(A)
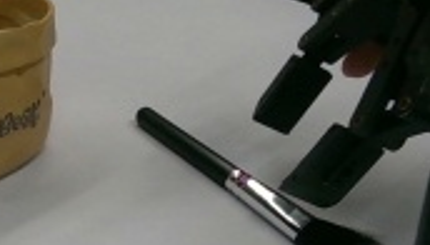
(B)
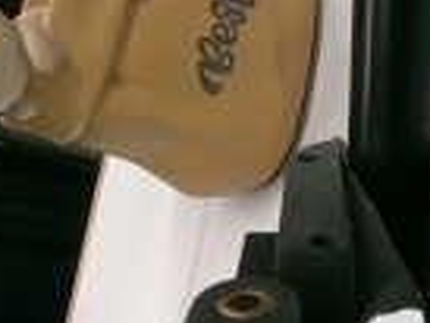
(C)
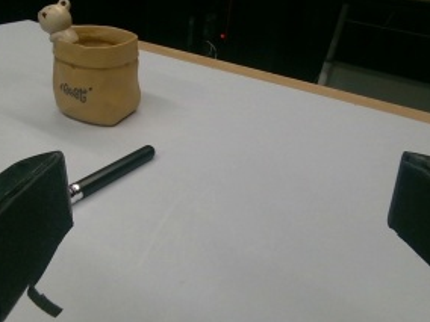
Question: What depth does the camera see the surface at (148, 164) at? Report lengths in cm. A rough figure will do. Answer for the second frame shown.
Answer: 21

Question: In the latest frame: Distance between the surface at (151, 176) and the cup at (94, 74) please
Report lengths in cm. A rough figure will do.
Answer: 11

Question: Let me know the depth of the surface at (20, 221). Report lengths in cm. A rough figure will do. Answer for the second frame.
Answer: 168

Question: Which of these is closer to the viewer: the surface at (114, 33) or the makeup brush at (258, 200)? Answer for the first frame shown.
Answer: makeup brush at (258, 200)

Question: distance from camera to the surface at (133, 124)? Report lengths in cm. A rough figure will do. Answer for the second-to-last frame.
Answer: 19

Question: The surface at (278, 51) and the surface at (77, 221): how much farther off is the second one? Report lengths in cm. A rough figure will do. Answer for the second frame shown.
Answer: 151

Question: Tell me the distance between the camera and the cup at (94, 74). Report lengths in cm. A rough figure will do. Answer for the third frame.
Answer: 28

